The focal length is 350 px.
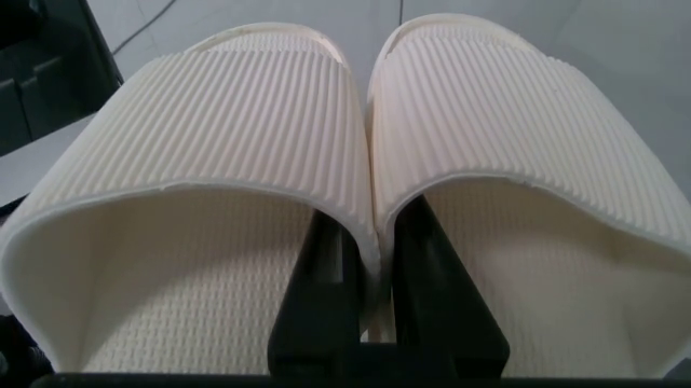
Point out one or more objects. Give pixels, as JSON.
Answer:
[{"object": "white slippers", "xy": [356, 129]}]

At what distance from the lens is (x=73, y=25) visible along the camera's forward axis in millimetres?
432
